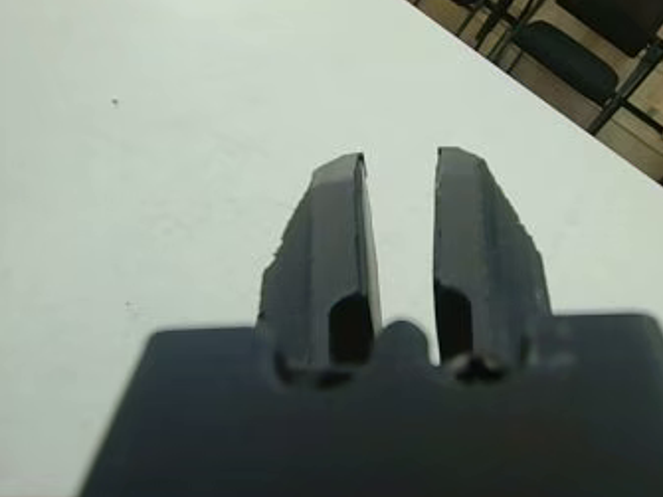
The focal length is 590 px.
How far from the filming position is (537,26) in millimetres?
2347

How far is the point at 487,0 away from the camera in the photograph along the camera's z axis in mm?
2555

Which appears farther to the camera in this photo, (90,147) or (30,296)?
(90,147)

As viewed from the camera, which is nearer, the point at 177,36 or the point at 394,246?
the point at 394,246

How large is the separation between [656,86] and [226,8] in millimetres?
2764

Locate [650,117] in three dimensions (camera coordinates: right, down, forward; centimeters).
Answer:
(154.9, -63.1, 264.4)

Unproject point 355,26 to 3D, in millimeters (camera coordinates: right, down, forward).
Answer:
(19, -189, 489)

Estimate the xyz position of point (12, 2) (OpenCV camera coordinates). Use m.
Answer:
(-0.159, -0.124, 0.309)

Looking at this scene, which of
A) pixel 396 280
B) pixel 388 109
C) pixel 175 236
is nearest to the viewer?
pixel 175 236

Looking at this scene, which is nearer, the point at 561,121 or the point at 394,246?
the point at 394,246

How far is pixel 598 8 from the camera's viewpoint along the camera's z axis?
240.7cm

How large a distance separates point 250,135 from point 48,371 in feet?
0.54

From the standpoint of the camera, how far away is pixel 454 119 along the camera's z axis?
44.9 centimetres

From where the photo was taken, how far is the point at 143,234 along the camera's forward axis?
0.24 m

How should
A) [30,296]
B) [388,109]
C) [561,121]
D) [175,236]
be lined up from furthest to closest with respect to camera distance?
[561,121] → [388,109] → [175,236] → [30,296]

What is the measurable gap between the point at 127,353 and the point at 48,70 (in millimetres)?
154

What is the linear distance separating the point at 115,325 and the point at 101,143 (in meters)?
0.09

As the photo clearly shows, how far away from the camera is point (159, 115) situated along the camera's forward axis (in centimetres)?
29.9

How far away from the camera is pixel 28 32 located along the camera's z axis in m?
0.30

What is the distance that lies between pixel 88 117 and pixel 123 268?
87mm

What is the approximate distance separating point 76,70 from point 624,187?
0.45 metres

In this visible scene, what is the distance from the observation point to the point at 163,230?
250 mm

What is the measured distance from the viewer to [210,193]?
0.28 m
